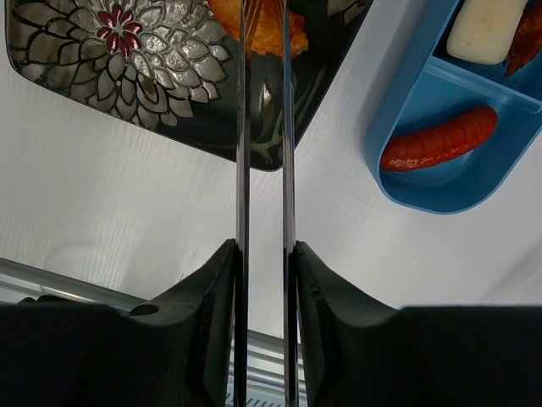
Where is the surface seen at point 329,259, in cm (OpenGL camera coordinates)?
(5.6, -5.2, -32.8)

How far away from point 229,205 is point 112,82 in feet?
0.42

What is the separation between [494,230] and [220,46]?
298mm

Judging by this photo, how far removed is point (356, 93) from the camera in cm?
24.7

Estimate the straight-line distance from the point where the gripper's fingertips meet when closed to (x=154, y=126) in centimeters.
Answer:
13.6

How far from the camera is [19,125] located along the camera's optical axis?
0.25 metres

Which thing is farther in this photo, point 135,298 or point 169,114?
point 135,298

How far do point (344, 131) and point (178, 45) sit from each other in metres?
0.14

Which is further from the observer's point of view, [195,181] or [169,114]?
[195,181]

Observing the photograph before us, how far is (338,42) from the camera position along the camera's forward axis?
0.21 m

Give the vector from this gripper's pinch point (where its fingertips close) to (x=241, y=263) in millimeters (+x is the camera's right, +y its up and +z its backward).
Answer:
(-10, -4, 16)

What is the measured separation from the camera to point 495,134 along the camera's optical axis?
25.1 cm

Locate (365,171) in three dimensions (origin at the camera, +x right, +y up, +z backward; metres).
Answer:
(0.079, 0.030, -0.280)

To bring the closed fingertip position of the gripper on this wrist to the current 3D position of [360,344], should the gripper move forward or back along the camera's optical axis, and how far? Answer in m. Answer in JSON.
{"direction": "back", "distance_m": 0.102}

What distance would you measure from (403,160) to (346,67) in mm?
80

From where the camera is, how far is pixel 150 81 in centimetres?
22.5

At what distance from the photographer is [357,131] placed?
26.2 cm

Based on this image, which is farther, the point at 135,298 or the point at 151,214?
the point at 135,298

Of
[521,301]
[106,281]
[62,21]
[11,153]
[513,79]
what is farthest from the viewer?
[521,301]

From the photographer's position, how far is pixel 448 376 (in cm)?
3.0

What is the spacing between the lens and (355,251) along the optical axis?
324 mm

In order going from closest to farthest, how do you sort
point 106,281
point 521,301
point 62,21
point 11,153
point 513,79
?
point 62,21 → point 513,79 → point 11,153 → point 106,281 → point 521,301

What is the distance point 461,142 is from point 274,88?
0.14 meters

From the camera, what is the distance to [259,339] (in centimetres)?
38.6

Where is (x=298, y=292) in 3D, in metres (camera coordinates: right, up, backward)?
(0.009, -0.030, -0.115)

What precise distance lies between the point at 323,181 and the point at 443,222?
126 millimetres

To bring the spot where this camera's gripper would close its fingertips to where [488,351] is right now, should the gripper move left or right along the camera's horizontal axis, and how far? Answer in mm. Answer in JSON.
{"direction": "right", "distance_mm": 23}
